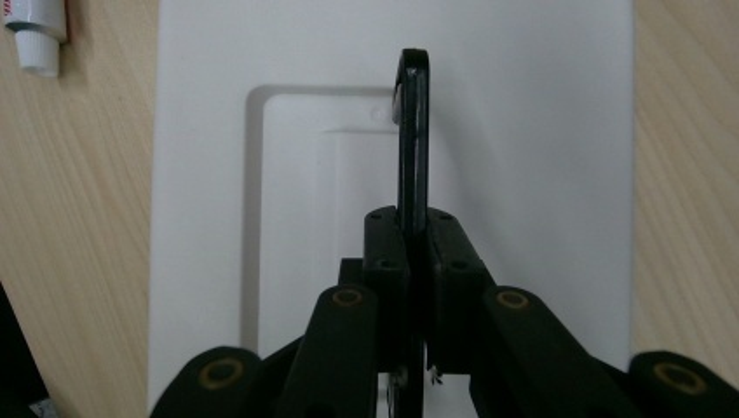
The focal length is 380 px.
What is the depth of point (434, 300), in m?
0.08
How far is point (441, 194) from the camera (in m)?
0.18
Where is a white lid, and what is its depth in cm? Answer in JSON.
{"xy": [37, 46], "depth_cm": 17.2}
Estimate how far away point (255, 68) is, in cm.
18.3
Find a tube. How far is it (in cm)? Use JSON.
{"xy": [27, 18], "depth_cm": 16.8}
